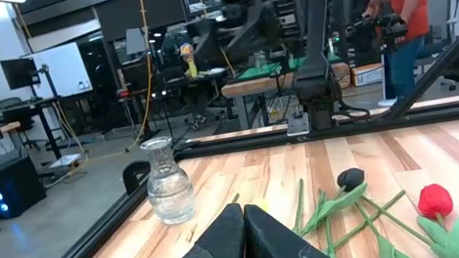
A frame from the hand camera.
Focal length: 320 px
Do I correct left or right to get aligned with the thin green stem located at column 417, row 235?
right

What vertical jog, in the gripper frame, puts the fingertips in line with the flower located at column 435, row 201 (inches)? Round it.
down 4 in

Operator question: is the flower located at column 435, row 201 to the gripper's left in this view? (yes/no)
no

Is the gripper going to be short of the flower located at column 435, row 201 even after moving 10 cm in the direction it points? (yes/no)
yes

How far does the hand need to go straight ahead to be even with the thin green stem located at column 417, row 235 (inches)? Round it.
about 8 in

